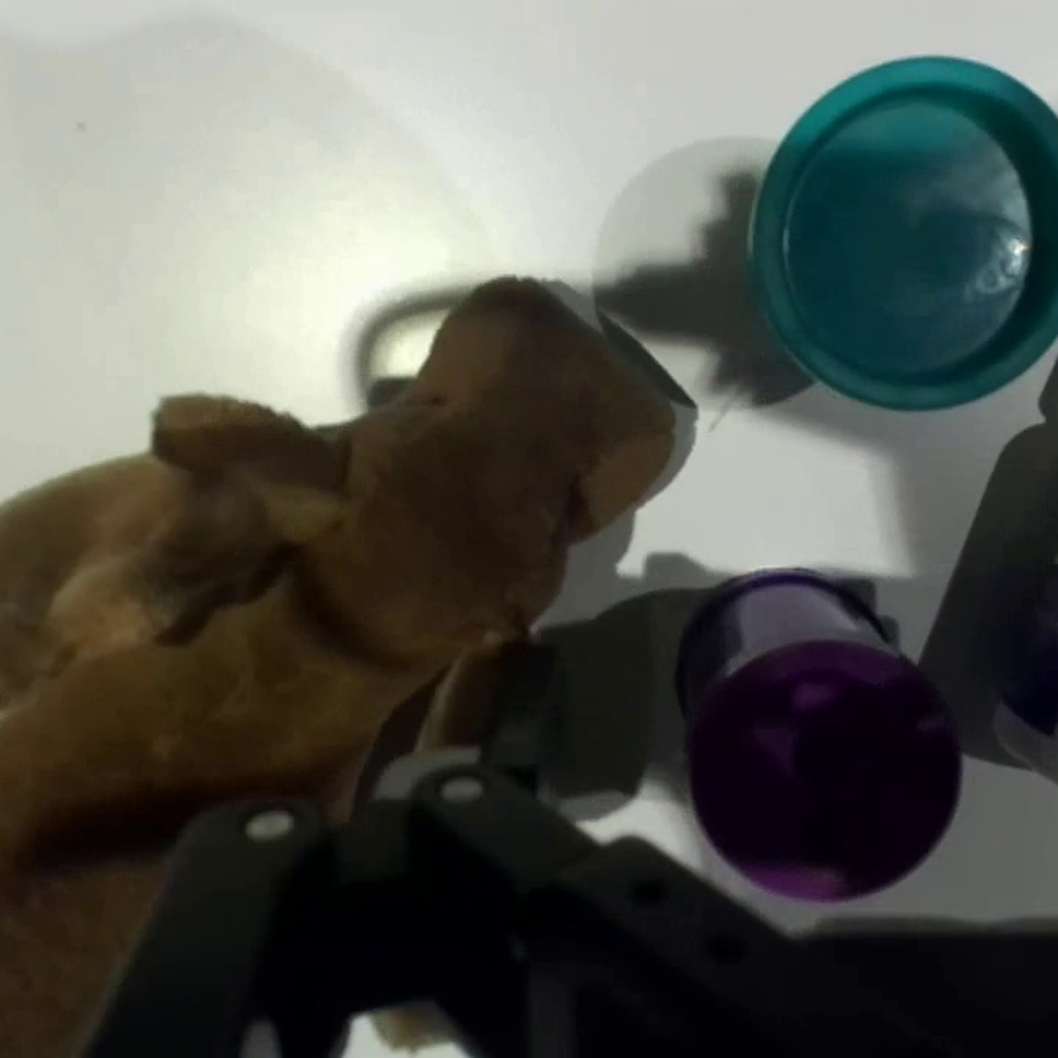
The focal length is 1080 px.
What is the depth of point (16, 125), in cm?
20.9
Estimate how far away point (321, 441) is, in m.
0.17
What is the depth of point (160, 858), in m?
0.18
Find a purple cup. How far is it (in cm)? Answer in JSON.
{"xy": [819, 725], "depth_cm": 17.2}
